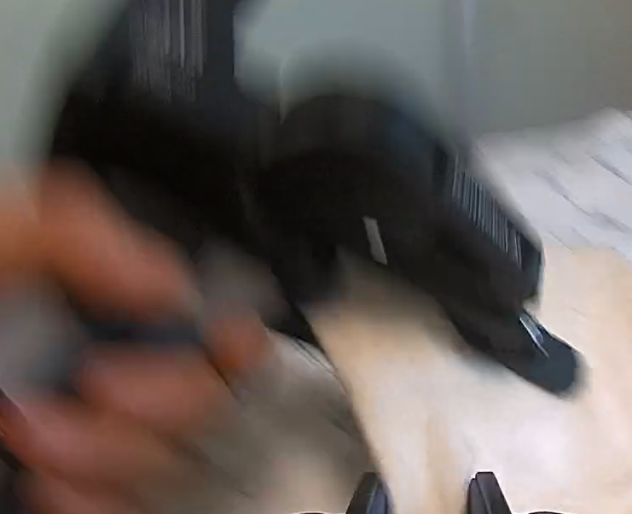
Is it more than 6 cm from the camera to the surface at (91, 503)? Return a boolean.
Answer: True
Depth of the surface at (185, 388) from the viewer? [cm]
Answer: Depth: 15.0 cm.
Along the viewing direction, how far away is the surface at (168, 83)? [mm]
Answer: That's 145 mm.
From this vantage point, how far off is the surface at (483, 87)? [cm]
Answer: Somewhere near 98.6 cm.
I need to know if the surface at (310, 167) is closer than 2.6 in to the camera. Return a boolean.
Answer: False
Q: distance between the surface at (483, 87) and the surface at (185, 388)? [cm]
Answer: roughly 93.8 cm
